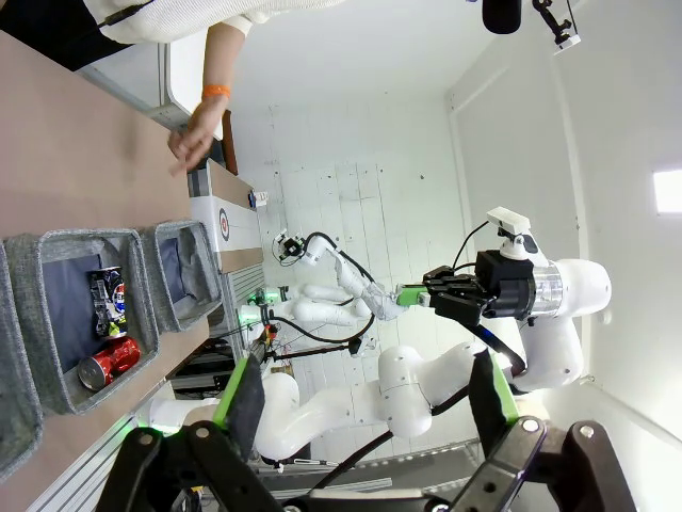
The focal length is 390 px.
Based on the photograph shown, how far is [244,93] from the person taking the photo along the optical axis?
2.942 m

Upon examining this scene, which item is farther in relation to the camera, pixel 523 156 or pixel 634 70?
pixel 523 156

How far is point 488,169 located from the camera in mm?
2930

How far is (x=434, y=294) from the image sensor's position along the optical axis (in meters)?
0.481

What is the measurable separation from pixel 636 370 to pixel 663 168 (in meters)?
1.006

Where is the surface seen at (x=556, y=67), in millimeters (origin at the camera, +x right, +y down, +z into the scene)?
(1189, -1084, 1735)

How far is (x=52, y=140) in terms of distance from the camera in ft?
1.468

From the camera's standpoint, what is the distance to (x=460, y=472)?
346.6 centimetres

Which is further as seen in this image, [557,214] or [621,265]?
[557,214]

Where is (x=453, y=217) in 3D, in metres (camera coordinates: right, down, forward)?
(1.040, -0.426, 3.548)

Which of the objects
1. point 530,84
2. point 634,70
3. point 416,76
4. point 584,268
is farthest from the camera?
point 416,76

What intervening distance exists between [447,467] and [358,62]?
12.759ft

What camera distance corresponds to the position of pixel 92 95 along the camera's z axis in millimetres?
557

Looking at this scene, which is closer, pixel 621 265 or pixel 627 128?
pixel 627 128

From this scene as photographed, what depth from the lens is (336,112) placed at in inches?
134.63

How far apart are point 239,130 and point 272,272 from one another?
4.503 ft

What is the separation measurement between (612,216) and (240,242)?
2105mm

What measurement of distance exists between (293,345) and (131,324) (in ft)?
7.922

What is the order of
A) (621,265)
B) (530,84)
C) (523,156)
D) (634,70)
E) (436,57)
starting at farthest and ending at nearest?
(436,57) → (523,156) → (530,84) → (621,265) → (634,70)

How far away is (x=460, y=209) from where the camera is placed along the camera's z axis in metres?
3.542

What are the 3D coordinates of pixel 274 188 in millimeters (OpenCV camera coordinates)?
(-636, -678, 3471)

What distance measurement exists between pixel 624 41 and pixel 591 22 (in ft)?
0.812

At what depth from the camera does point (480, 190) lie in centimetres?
317.7
